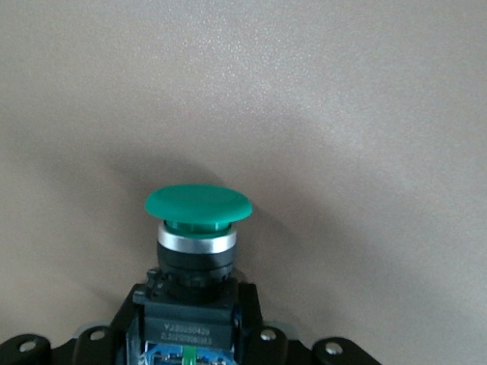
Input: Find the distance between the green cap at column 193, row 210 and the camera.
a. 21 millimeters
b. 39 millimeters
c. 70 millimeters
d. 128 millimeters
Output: d. 128 millimeters
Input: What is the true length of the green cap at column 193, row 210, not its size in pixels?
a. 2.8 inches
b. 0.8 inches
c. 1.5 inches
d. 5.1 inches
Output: c. 1.5 inches
